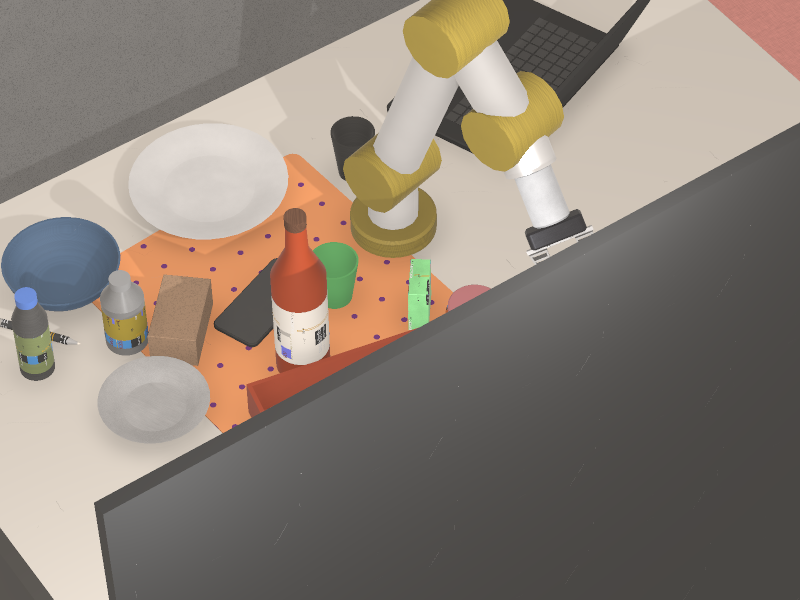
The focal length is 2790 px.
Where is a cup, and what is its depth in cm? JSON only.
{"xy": [338, 272], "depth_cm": 398.3}
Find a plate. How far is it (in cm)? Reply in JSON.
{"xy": [208, 181], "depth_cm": 412.9}
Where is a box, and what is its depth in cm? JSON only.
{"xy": [181, 318], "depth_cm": 388.7}
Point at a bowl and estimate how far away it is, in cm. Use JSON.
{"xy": [61, 262], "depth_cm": 402.6}
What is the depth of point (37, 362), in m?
3.862
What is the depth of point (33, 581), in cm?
350.4
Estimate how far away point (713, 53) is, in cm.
430.5
